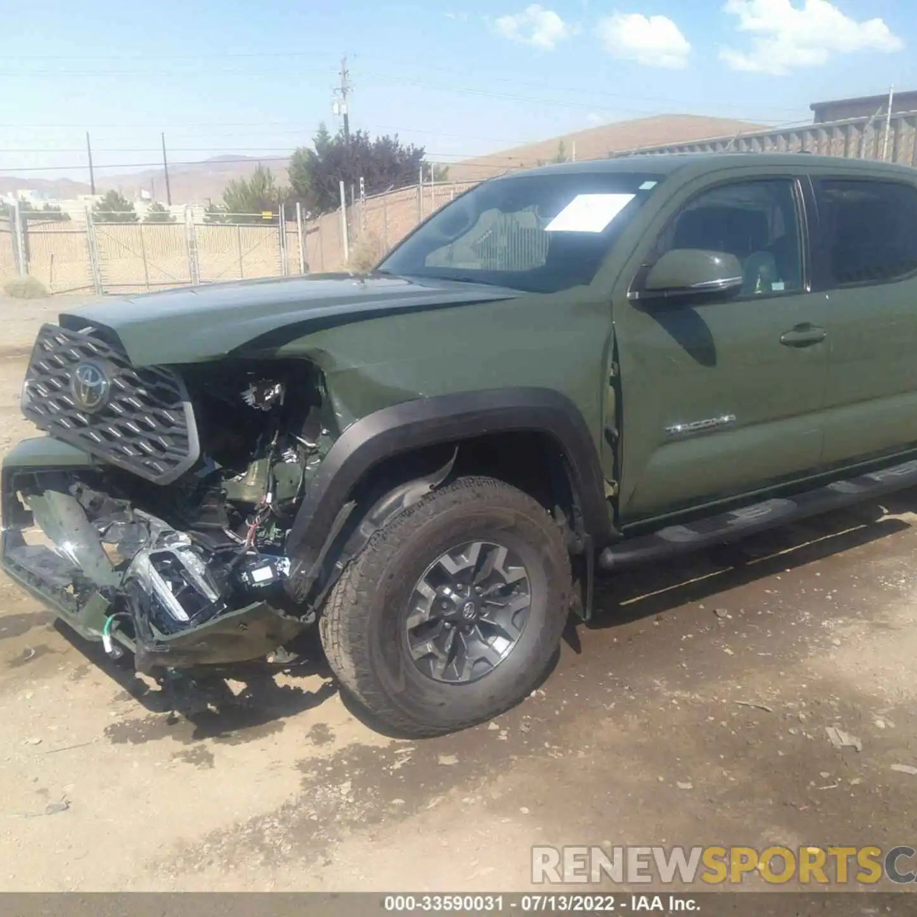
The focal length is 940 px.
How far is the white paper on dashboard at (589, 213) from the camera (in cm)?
377.0
